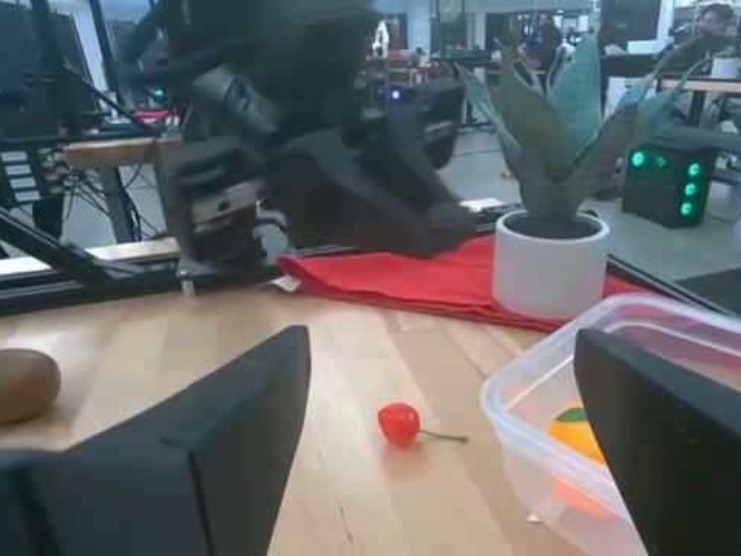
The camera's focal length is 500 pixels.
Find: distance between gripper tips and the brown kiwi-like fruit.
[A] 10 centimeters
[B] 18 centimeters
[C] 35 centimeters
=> C
